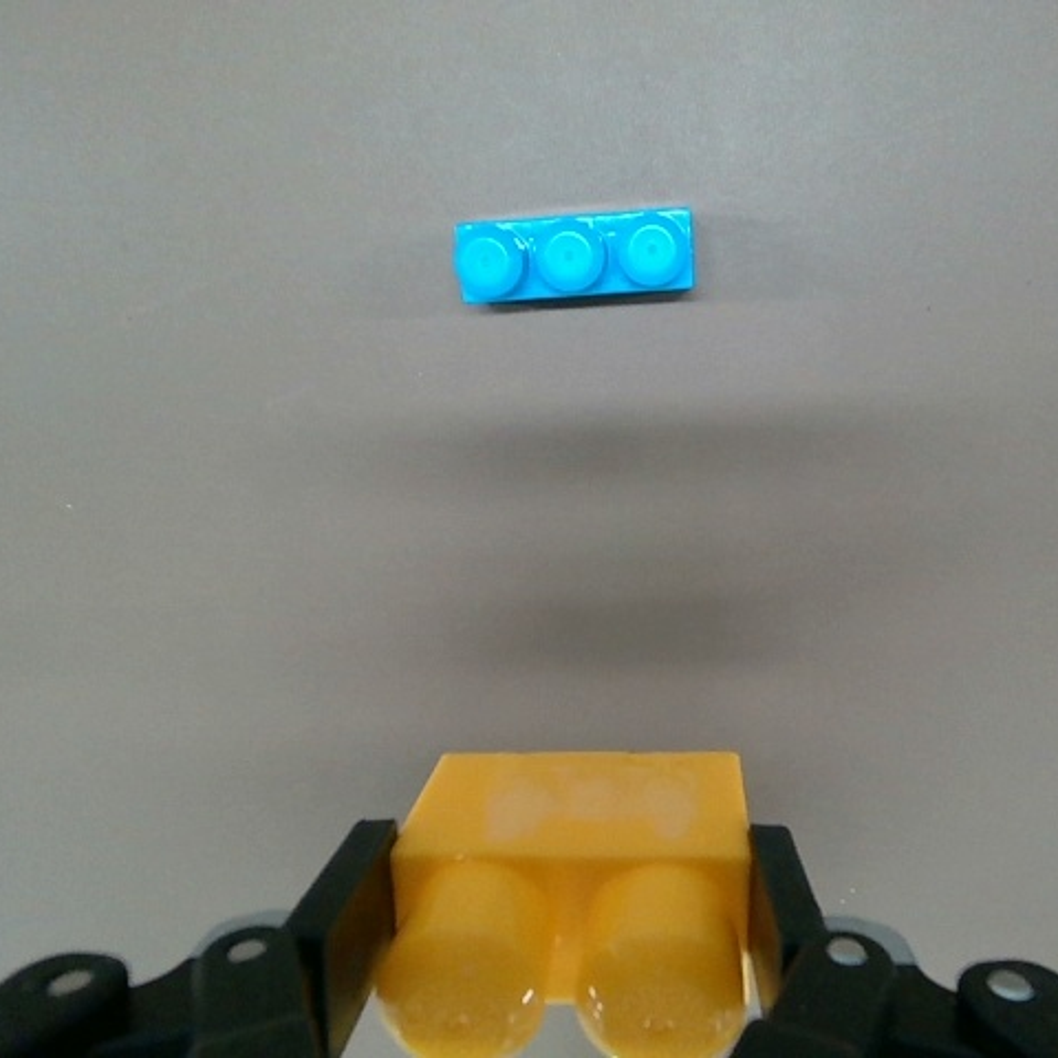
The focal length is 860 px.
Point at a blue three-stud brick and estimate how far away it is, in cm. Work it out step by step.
Position in the image: (583, 254)
Endpoints: (455, 263), (690, 249)
Size in pixels = √((690 − 455)² + (263 − 249)²) = 235 px
Physical size ≈ 9.1 cm
Distance = focal length × physical size / size in pixels = 860 × 9.1 / 235 = 33.3 cm
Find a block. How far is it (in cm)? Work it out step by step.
Position in the image: (583, 880)
Endpoints: (397, 904), (748, 904)
Size in pixels = 748 − 397 = 351 px
Physical size ≈ 5.8 cm
Distance = focal length × physical size / size in pixels = 860 × 5.8 / 351 = 14.2 cm
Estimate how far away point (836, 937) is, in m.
0.12
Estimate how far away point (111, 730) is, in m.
0.46
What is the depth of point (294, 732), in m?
0.46
